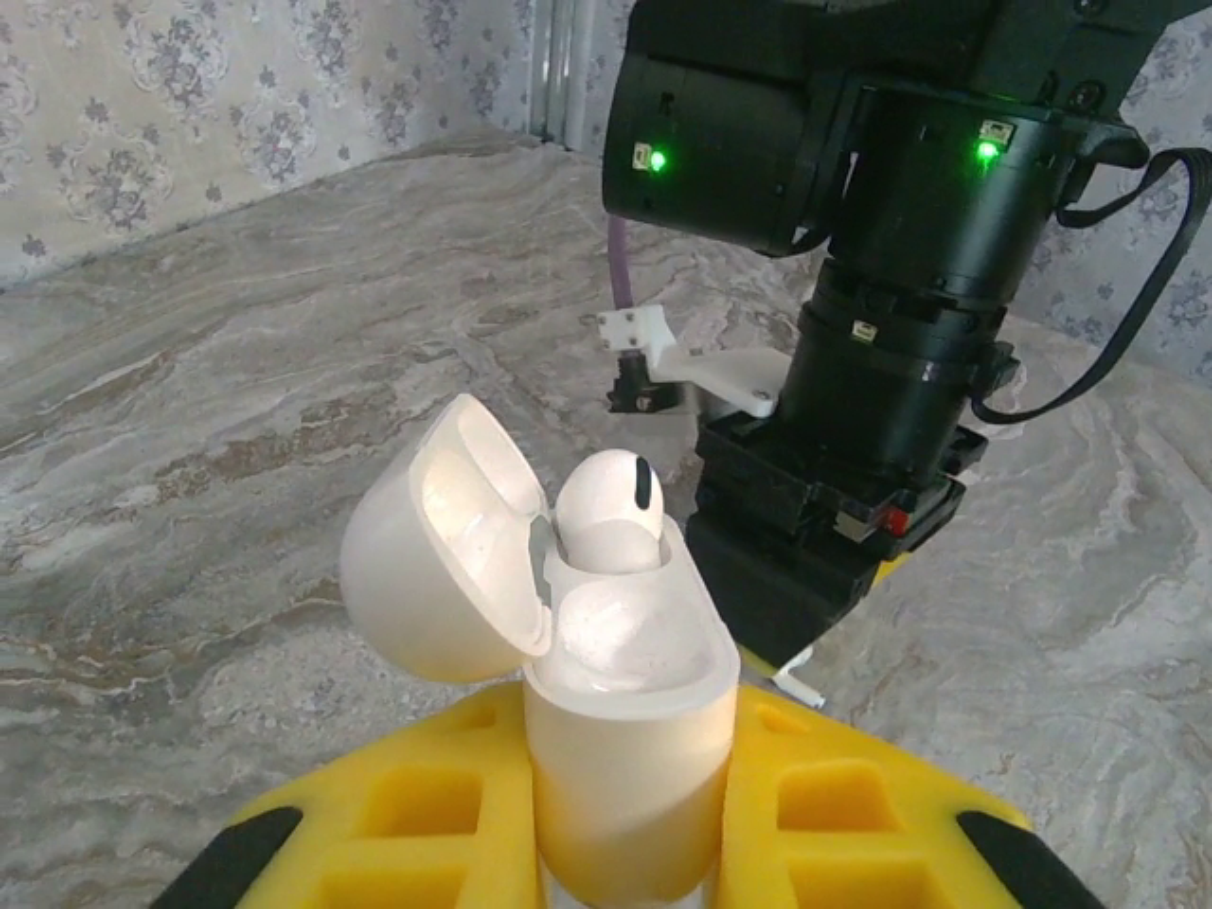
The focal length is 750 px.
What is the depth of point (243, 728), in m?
0.255
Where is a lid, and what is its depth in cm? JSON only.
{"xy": [444, 548], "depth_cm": 6.0}
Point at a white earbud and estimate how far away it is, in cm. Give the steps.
Pixel: (612, 502)
Edge pixels: (555, 511), (663, 511)
Size in the image = 663 - 555 = 108 px
True size ≈ 1.4 cm
Distance = focal length · true size / size in the image = 750 · 1.4 / 108 = 9.7 cm
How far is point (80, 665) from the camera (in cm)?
26.3
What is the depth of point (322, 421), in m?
0.374
